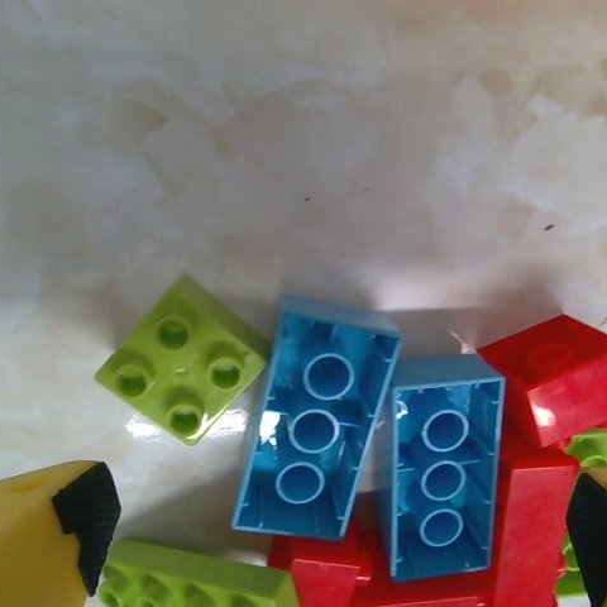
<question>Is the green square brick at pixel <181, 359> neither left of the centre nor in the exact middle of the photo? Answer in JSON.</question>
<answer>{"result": "no"}</answer>
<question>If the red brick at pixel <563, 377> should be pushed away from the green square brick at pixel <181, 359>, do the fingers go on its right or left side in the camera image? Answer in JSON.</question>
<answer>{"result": "left"}</answer>
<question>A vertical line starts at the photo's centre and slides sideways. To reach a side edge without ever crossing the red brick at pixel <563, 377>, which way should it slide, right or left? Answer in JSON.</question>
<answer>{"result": "left"}</answer>
